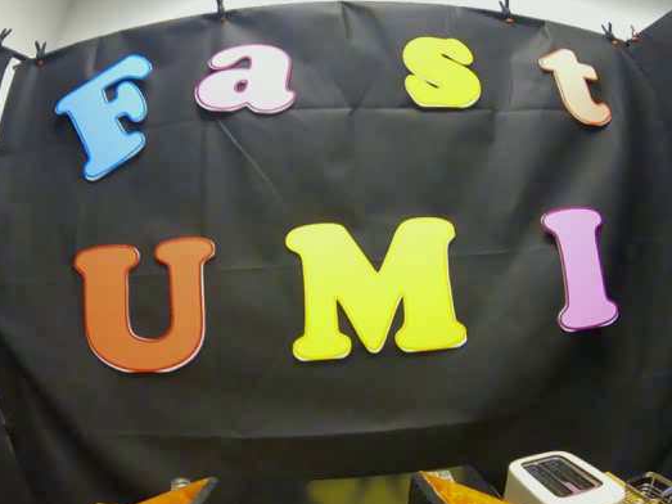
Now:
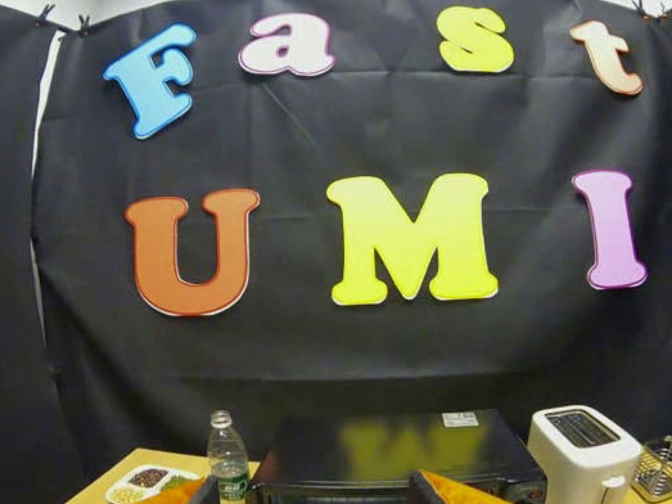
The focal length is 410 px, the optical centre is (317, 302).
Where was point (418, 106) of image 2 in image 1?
[381, 145]
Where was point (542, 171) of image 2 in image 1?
[510, 211]
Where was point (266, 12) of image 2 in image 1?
[226, 43]
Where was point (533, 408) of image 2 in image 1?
[509, 457]
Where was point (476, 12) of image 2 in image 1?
[443, 42]
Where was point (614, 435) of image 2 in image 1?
[595, 480]
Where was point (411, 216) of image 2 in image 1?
[375, 265]
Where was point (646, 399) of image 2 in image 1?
[621, 437]
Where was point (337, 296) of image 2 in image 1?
[298, 351]
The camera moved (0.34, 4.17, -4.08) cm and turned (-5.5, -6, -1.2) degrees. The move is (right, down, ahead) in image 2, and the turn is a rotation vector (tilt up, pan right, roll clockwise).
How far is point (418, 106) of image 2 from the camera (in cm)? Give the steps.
Same point in image 1: (381, 145)
Lens distortion: too large to triangulate
Estimated depth ≈ 76.1 cm
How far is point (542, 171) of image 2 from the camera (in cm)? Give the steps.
Same point in image 1: (510, 211)
Lens distortion: too large to triangulate
Estimated depth ≈ 74.0 cm
